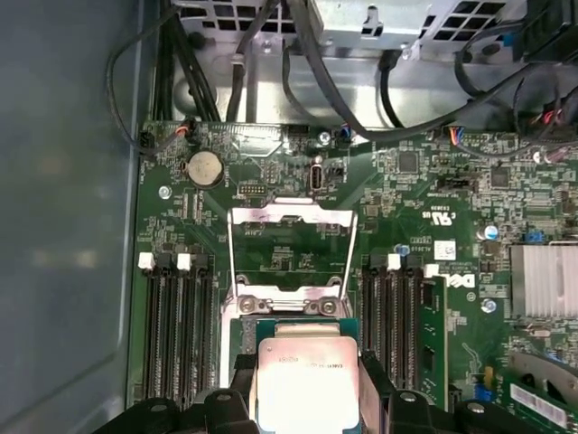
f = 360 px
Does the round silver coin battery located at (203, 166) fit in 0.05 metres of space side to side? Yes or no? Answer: Yes.
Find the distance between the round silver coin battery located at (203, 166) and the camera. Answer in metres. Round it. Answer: 0.21 metres.
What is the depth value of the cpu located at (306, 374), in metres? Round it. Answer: 0.15 metres.
